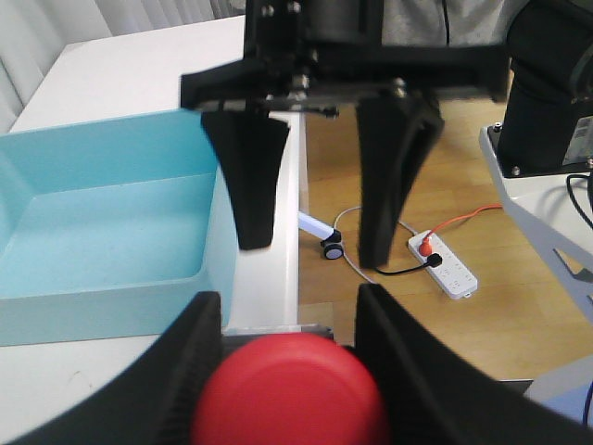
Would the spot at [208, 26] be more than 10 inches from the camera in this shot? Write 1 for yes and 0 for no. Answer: 1
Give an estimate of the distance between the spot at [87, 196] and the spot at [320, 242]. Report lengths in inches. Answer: ~37.3 inches
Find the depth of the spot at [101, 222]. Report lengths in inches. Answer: ~22.2 inches
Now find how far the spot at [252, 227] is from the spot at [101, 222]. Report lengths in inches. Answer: ~16.1 inches
